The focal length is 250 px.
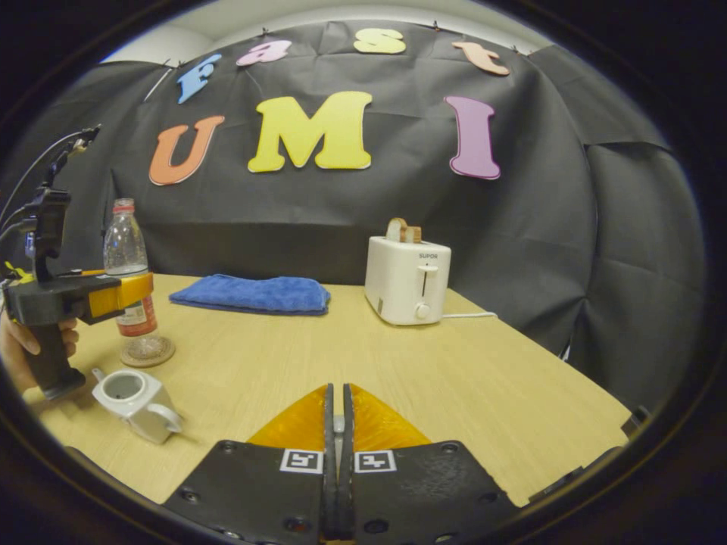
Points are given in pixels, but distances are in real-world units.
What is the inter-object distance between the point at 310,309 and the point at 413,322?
199mm

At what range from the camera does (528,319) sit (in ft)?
2.070

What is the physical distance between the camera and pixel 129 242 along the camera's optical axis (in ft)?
0.627

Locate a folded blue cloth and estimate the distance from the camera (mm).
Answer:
(252, 293), 505 mm

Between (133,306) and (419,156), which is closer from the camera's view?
(133,306)

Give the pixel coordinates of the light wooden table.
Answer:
(310, 362)

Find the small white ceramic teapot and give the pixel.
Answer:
(134, 393)

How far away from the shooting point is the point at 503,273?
639mm

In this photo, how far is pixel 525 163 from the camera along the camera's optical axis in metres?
0.542

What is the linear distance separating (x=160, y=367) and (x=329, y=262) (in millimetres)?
525

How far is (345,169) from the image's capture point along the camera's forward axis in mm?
619

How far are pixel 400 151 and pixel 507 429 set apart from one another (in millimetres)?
683

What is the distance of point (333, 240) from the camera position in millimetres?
664

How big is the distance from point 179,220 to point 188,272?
0.207 metres

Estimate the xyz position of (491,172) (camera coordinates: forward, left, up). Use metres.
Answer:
(0.565, -0.352, 0.313)

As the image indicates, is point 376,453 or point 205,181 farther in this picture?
point 205,181

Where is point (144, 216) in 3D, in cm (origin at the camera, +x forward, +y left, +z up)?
(64.2, 80.0, 27.0)

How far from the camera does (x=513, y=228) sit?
0.603 m

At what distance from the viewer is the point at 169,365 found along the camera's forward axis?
9.11 inches

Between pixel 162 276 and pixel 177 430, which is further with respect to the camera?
pixel 162 276
